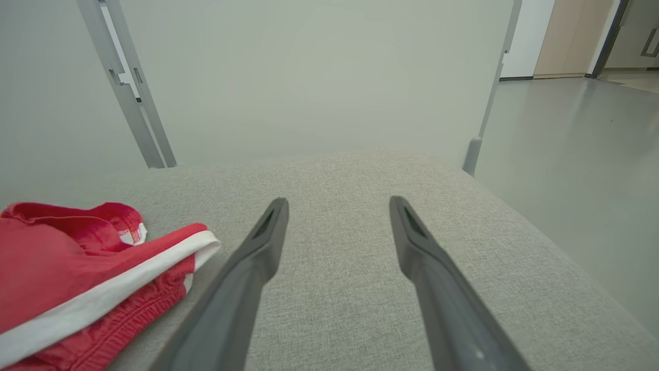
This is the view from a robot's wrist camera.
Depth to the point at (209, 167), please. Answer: 17.2 in.
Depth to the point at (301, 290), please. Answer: 8.5 in.
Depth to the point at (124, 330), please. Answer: 6.6 in.
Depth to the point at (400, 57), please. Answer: 26.8 in.
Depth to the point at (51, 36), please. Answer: 20.6 in.
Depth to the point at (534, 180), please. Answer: 50.7 in.
